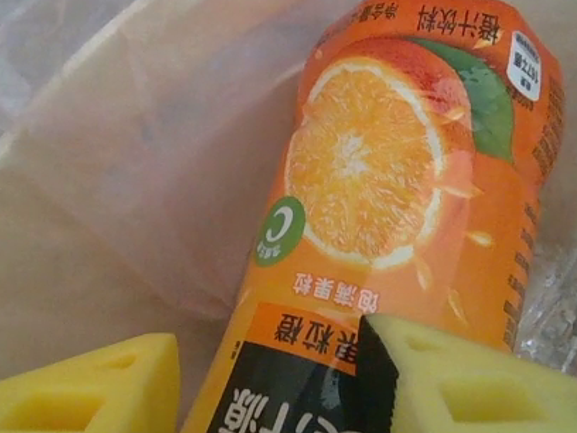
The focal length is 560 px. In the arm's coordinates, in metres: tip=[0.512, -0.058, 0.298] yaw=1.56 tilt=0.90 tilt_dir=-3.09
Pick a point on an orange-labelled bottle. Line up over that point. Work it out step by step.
Orange-labelled bottle: at (409, 166)
Going straight down, the gripper lands at: (270, 347)
Offset right in the picture ≈ 0.029 m
Offset up in the picture ≈ 0.032 m
Picture right, in the arm's axes = (cos(yaw), sin(yaw)) = (cos(1.56), sin(1.56)) = (0.011, 1.000)
Picture up, in the arm's axes = (-sin(yaw), cos(yaw)) = (-1.000, 0.011)
Move = offset right × picture right + offset up × picture up = 0.029 × (0.011, 1.000) + 0.032 × (-1.000, 0.011) = (-0.032, 0.029) m
Target = tip + move = (0.512, -0.058) + (-0.032, 0.029) = (0.480, -0.029) m
Distance to move = √((-0.032)² + 0.029²) = 0.043 m
Lined up to begin with (within 0.02 m)? 0.043 ≥ 0.02, so no
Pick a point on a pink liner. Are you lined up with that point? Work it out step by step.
Pink liner: at (27, 81)
Going straight down, the gripper lands at: (270, 347)
Offset right in the picture ≈ -0.037 m
Offset up in the picture ≈ 0.041 m
Picture right, in the arm's axes = (cos(yaw), sin(yaw)) = (cos(1.56), sin(1.56)) = (0.011, 1.000)
Picture up, in the arm's axes = (-sin(yaw), cos(yaw)) = (-1.000, 0.011)
Move = offset right × picture right + offset up × picture up = -0.037 × (0.011, 1.000) + 0.041 × (-1.000, 0.011) = (-0.041, -0.037) m
Target = tip + move = (0.512, -0.058) + (-0.041, -0.037) = (0.471, -0.095) m
Distance to move = √((-0.041)² + (-0.037)²) = 0.055 m
Lined up (within 0.02 m)? 0.055 ≥ 0.02, so no
